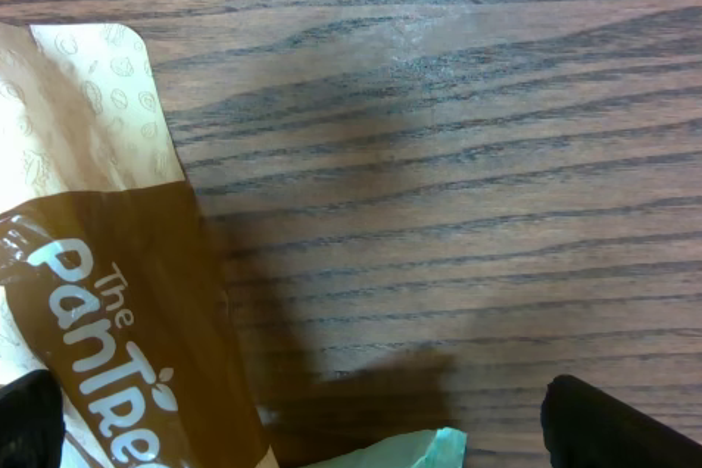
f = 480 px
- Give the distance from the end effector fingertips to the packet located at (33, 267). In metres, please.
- The gap from the gripper tips to the packet located at (33, 267) is around 0.059 meters.
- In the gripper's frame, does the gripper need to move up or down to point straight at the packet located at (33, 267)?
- In the gripper frame, pointing straight at the packet located at (33, 267) requires the gripper to move up.
